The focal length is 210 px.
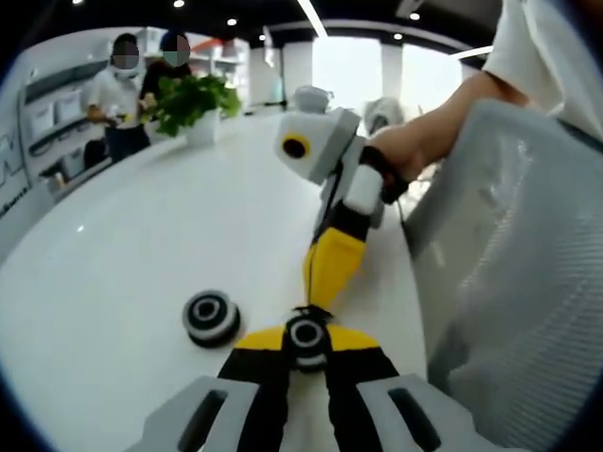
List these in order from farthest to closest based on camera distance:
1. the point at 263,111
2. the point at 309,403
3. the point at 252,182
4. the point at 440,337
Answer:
the point at 263,111
the point at 252,182
the point at 440,337
the point at 309,403

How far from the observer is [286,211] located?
27.4 cm

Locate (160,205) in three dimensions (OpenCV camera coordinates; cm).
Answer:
(-24.2, -3.5, 31.0)

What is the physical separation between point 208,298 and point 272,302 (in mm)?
50

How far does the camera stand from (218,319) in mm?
126

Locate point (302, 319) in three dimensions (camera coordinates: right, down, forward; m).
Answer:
(0.001, 0.059, 0.126)

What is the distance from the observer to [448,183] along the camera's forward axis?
0.633 ft

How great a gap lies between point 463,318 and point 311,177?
0.617ft

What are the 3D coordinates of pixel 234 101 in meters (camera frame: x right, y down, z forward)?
(-0.252, -0.467, 0.676)

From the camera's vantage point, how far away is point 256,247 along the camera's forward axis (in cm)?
21.7

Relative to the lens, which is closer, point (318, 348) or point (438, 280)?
point (318, 348)

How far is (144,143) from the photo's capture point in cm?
96.0

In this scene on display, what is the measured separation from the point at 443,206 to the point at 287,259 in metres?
0.176

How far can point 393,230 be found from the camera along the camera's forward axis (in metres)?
0.235

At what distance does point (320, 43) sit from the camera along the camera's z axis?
11.698ft

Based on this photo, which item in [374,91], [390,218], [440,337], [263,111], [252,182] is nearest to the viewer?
[440,337]

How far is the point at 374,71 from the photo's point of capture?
3.679 meters

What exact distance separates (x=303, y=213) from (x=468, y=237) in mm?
191

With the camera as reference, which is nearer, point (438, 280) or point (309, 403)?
point (309, 403)

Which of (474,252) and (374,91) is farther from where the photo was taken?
(374,91)

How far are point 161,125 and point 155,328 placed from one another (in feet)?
2.437

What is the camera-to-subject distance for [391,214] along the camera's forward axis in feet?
0.862

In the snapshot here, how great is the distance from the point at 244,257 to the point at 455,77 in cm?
586.5
